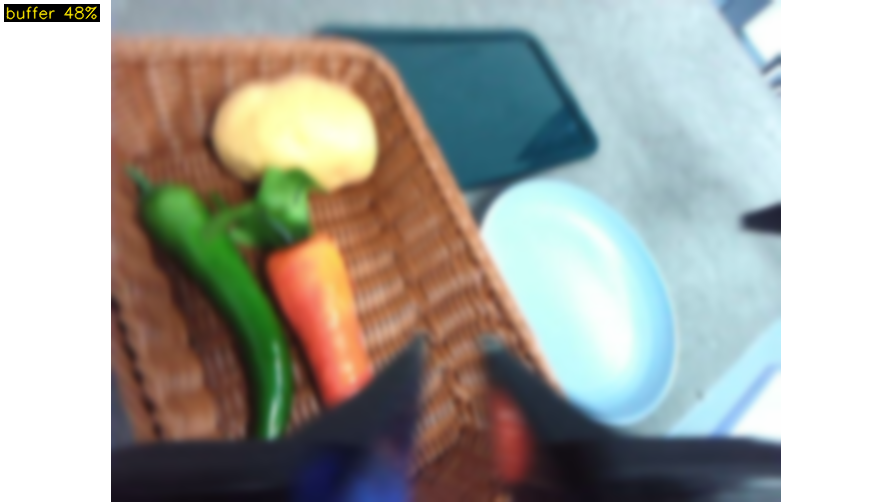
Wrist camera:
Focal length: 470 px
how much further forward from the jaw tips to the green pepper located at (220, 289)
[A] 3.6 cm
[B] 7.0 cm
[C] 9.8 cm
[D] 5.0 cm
[C] 9.8 cm
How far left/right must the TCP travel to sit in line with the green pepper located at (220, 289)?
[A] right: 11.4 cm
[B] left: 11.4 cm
[B] left: 11.4 cm
